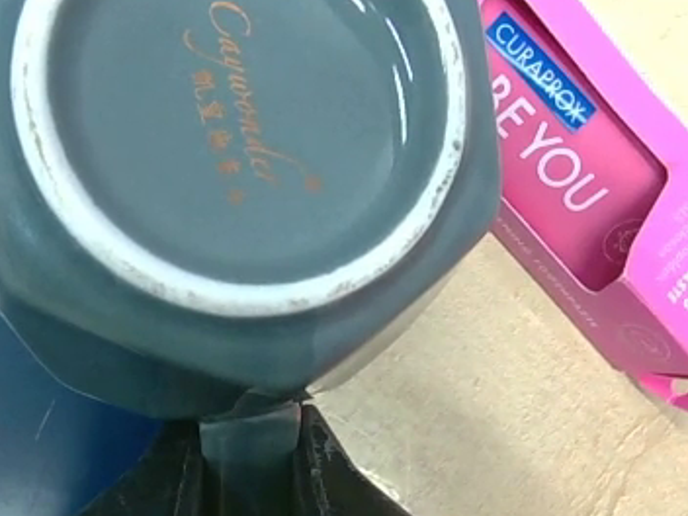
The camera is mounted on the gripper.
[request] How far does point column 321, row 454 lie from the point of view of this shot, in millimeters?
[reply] 109 millimeters.
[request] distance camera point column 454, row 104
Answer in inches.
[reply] 3.3 inches.
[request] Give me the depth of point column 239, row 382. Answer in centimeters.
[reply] 8.3 centimeters.
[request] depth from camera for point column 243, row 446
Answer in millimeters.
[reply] 110 millimeters.
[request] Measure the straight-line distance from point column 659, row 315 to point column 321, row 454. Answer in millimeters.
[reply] 110 millimeters.
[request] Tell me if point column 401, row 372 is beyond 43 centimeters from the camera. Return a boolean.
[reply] False
